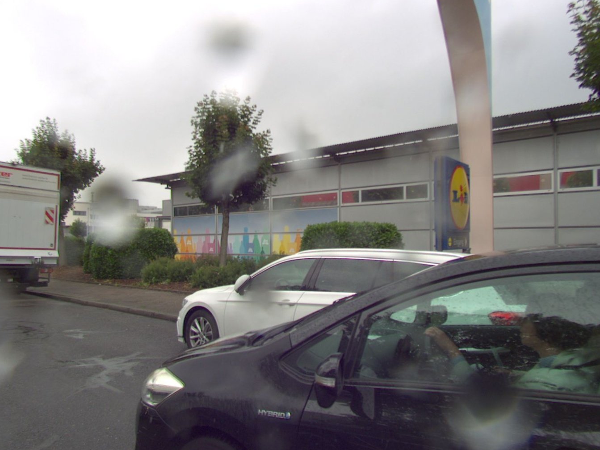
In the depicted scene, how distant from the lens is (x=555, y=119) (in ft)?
45.6

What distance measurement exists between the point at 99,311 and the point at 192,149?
622 centimetres

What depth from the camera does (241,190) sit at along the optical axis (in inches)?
586

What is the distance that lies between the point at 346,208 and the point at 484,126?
8.21 m

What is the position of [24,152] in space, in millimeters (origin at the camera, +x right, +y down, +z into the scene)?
(-13345, -3418, 20618)

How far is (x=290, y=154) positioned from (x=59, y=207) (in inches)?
360

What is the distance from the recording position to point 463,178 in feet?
30.3

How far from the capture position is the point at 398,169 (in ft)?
55.6

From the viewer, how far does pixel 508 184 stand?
1481cm

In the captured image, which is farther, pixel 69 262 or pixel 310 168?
pixel 69 262

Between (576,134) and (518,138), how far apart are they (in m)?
1.50

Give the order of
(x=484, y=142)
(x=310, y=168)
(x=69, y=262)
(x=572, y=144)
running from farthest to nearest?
1. (x=69, y=262)
2. (x=310, y=168)
3. (x=572, y=144)
4. (x=484, y=142)

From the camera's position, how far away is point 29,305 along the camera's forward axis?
10.9 metres

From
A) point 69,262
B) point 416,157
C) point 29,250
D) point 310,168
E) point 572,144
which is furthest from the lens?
point 69,262

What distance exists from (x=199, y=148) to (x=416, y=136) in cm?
759

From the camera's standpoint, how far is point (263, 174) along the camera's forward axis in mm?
14525

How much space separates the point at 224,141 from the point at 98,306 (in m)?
6.75

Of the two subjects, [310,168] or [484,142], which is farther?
[310,168]

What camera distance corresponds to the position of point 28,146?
831 inches

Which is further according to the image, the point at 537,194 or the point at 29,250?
the point at 537,194

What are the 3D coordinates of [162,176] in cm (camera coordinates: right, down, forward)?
(-744, -257, 2356)

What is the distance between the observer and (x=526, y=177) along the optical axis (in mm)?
14517

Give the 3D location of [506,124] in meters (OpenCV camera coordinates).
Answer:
(6.35, -3.04, 14.51)
